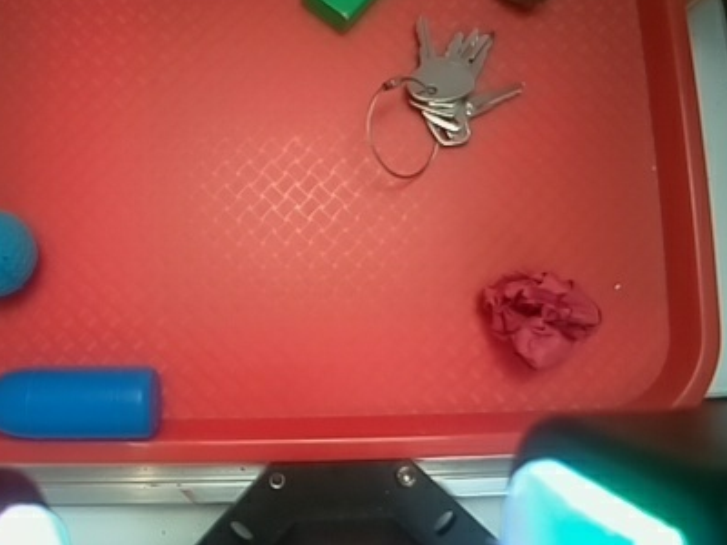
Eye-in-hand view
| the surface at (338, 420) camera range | 27.7cm |
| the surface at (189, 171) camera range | 28.3cm |
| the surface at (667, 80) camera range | 31.6cm |
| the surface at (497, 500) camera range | 28.5cm |
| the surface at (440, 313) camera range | 29.4cm |
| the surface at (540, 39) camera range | 31.8cm |
